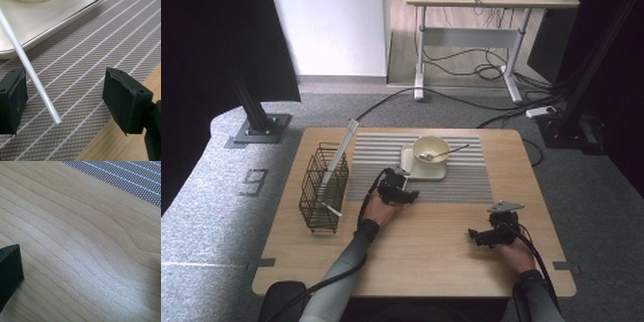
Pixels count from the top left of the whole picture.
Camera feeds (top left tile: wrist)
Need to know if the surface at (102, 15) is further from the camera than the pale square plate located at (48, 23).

yes

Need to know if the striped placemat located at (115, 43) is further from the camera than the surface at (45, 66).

yes

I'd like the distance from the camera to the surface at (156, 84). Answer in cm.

Estimated at 13.6 cm.

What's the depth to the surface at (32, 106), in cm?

Maybe 10.3 cm.

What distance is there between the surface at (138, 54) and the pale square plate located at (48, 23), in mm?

Straight line: 91 mm.

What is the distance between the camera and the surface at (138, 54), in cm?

I'd estimate 14.8 cm.

